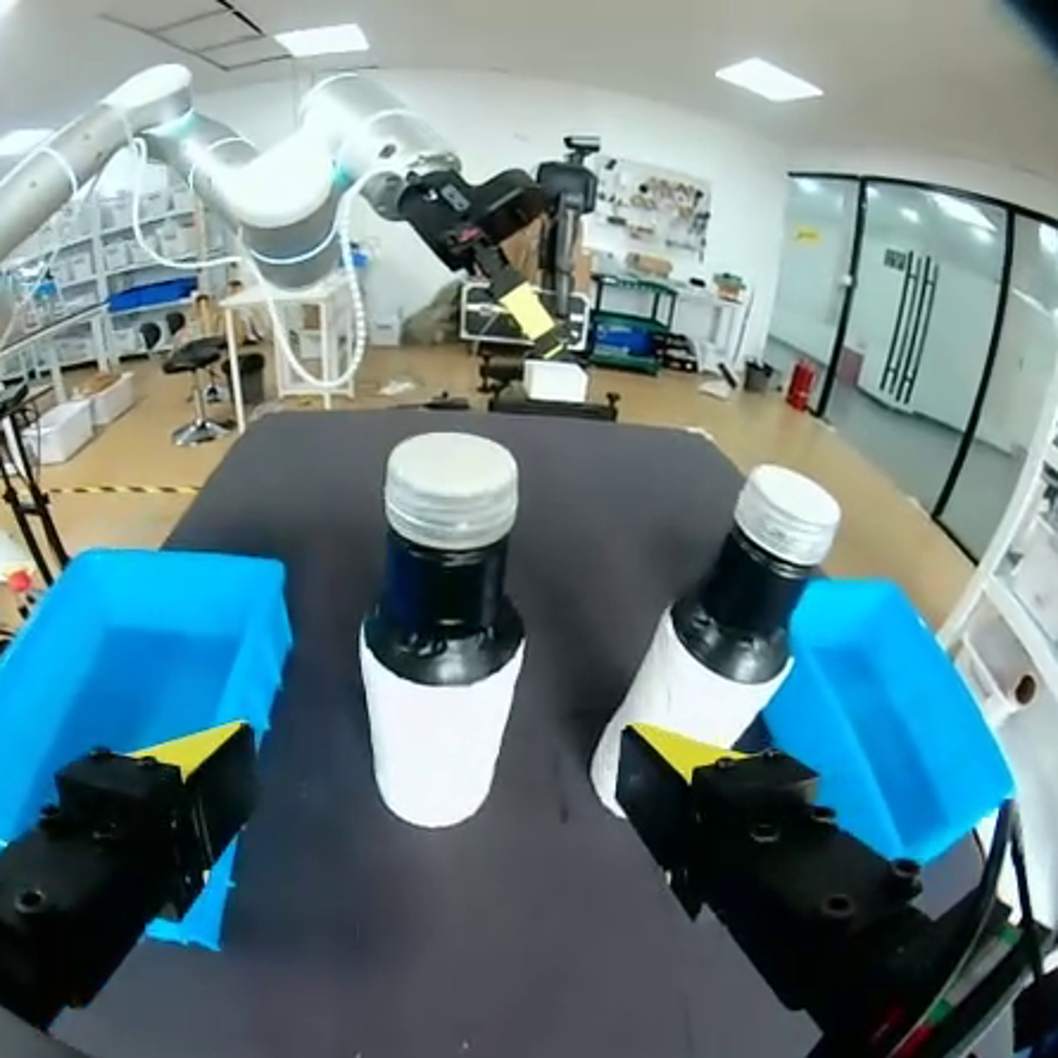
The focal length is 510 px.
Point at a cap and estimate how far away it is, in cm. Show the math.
Location: (452, 481)
Opposite edges: (386, 492), (517, 492)
Span in the image = 517 - 386 = 131 px
True span ≈ 3.7 cm
Distance = focal length · true span / span in the image = 510 · 3.7 / 131 = 14.4 cm
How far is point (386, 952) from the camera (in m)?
0.184
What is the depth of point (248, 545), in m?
0.425
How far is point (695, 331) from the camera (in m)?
4.060
